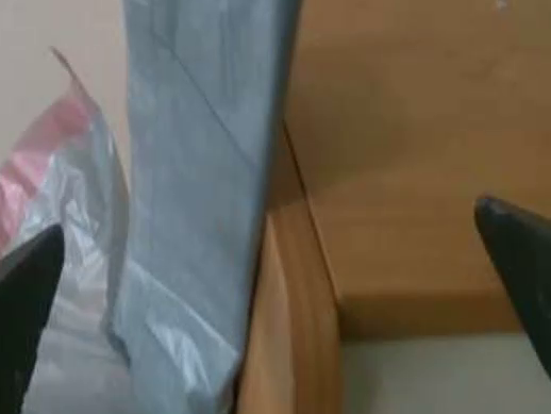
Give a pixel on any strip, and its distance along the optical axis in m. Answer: [202, 111], 0.139 m
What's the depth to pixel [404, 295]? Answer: 0.139 m
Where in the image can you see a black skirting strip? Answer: I don't see the black skirting strip anywhere in the frame.
